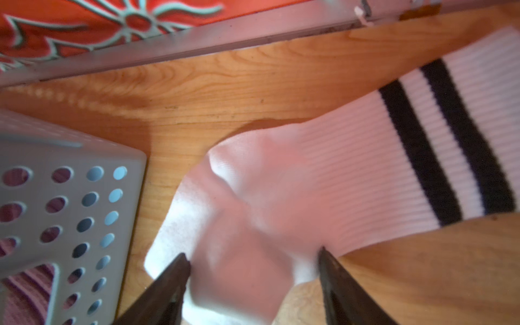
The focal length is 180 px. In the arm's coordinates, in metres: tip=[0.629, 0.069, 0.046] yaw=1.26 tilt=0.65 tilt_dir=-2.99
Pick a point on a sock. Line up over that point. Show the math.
Sock: pixel (403, 164)
Where the gripper would land: (255, 262)
Gap right in the picture ≈ 0.073 m
Gap up in the picture ≈ 0.048 m
Picture right, in the arm's axes = (cos(yaw), sin(yaw)) = (cos(1.26), sin(1.26)) = (0.306, 0.952)
Picture up, in the arm's axes = (-sin(yaw), cos(yaw)) = (-0.952, 0.306)
Move = gap right × picture right + gap up × picture up = 0.073 × (0.306, 0.952) + 0.048 × (-0.952, 0.306) = (-0.023, 0.084) m
New position = tip + move = (0.629, 0.069) + (-0.023, 0.084) = (0.606, 0.153) m
Length of the move = √((-0.023)² + 0.084²) = 0.087 m
Lined up to begin with (within 0.02 m)? 0.087 ≥ 0.02, so no
